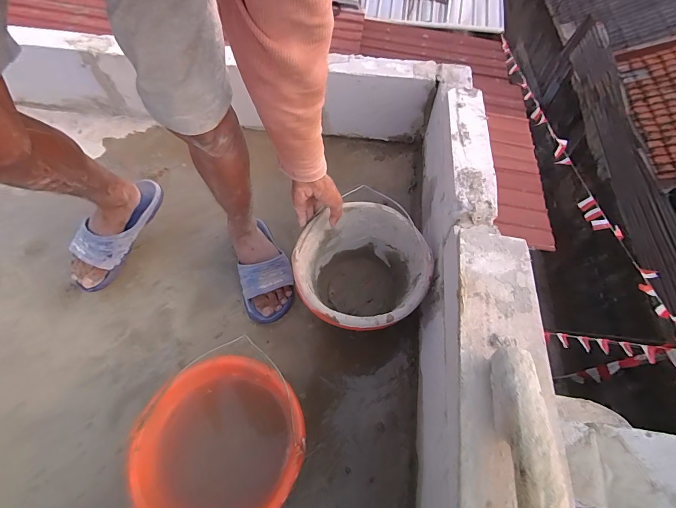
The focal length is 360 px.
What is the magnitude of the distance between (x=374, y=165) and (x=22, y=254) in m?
0.896

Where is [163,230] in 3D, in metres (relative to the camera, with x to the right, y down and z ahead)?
(-0.438, -0.058, 0.897)

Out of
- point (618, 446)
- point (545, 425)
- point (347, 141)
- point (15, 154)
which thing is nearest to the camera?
point (545, 425)

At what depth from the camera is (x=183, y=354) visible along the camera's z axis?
2.390ft

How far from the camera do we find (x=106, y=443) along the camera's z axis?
643 millimetres

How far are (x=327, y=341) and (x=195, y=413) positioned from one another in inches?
11.09

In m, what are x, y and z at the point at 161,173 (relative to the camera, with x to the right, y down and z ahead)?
(-0.468, -0.214, 0.949)

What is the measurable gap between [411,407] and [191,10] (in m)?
0.686

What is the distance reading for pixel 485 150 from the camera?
0.640 m

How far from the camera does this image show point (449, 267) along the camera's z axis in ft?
1.851

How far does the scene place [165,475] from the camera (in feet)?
1.678

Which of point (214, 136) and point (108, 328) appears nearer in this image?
point (214, 136)

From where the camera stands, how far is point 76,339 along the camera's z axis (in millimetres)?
752

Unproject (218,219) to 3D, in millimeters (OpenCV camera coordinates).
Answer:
(-299, -86, 893)

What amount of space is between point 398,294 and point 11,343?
0.806 m

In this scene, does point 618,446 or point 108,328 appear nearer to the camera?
point 618,446

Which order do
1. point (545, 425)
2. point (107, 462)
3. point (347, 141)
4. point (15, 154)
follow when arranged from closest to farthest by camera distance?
1. point (545, 425)
2. point (15, 154)
3. point (107, 462)
4. point (347, 141)

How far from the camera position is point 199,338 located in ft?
2.456

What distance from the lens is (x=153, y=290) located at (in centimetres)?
80.2

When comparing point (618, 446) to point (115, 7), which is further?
point (618, 446)

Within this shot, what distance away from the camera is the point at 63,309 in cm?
78.0

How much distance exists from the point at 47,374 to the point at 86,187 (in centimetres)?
40.0

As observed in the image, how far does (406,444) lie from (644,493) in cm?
33.2
